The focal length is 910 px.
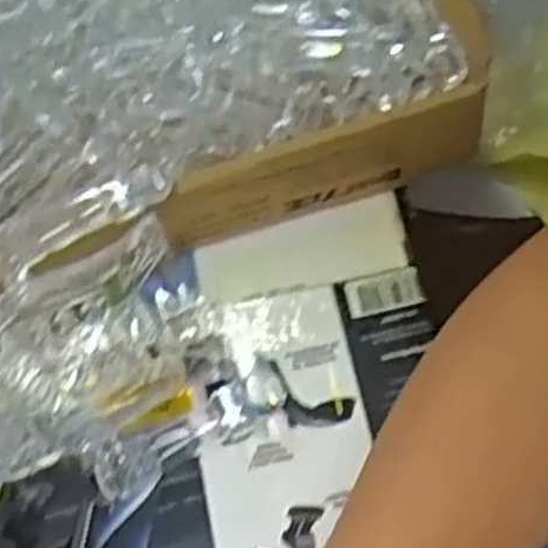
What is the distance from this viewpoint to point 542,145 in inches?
24.77

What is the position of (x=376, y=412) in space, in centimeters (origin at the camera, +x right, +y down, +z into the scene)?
(4.8, 6.4, 41.8)

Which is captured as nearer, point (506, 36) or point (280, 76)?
point (280, 76)

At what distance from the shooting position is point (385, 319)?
43.6 centimetres

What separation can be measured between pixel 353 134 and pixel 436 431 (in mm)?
152

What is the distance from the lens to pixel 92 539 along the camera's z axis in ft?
1.32

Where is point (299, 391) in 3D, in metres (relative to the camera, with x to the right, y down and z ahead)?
(0.012, 0.055, 0.422)

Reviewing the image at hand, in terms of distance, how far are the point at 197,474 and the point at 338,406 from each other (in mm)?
70

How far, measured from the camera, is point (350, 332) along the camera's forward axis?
436mm

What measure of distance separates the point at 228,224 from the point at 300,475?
5.01 inches

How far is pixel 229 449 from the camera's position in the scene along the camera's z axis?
410mm

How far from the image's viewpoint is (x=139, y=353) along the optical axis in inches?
16.15

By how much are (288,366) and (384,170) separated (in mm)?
108

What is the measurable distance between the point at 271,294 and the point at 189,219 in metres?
0.05

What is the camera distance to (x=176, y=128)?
0.45 metres

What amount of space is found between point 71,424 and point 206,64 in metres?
0.17

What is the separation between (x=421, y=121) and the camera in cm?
43.3

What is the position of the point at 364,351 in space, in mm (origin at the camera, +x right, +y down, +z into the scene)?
(43, 37, 433)

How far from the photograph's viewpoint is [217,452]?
16.14 inches
